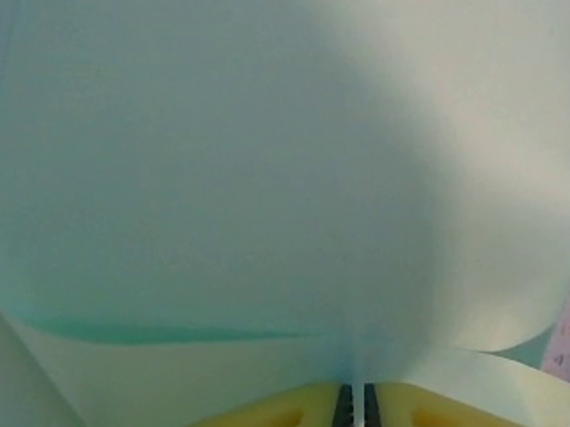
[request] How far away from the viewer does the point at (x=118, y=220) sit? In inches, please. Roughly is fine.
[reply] approx. 3 inches
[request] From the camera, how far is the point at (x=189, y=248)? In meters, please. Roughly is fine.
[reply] approx. 0.07 meters
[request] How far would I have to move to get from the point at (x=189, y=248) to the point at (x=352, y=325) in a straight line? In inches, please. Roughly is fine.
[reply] approx. 1 inch
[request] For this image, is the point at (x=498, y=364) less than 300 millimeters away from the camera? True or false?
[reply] true
